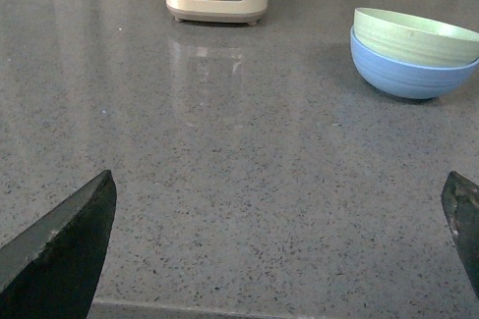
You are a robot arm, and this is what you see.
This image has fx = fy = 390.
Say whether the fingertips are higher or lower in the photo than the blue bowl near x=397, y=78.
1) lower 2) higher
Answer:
1) lower
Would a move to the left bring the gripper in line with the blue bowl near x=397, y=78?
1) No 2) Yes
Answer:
1) No
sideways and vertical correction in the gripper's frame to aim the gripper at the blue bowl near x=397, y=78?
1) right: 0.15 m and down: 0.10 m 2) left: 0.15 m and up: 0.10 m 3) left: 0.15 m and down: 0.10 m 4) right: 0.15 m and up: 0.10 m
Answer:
1) right: 0.15 m and down: 0.10 m
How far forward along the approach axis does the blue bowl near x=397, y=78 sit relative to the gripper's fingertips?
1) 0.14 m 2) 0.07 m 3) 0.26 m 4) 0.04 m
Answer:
3) 0.26 m
